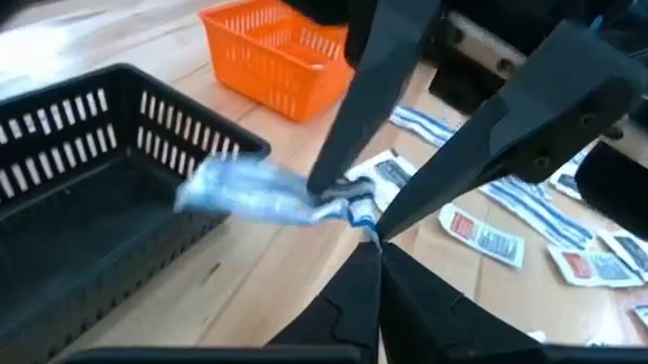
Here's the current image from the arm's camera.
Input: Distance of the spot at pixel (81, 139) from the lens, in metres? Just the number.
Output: 0.252
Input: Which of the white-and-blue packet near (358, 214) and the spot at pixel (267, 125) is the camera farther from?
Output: spot at pixel (267, 125)
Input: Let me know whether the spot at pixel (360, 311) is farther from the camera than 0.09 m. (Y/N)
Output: N
